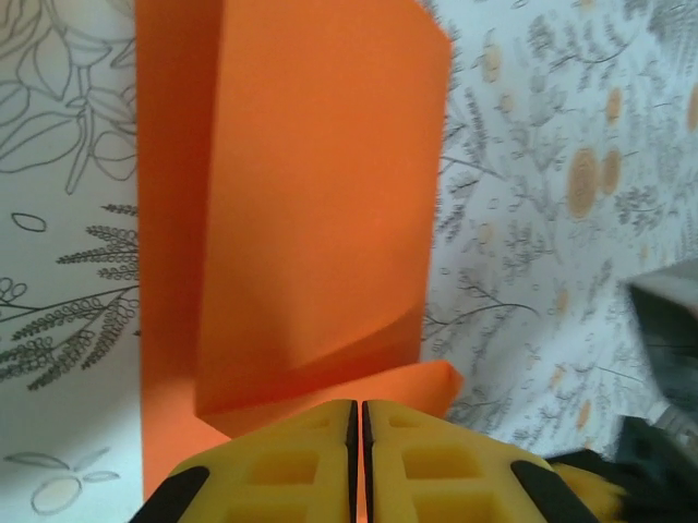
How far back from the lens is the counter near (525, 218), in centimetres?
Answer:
20.0
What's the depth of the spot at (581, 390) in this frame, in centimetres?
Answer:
28.3
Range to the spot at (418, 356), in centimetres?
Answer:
16.2
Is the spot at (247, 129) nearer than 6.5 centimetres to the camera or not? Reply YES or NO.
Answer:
NO.
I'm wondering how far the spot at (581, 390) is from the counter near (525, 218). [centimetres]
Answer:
15.3
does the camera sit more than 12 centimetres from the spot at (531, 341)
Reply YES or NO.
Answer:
YES.
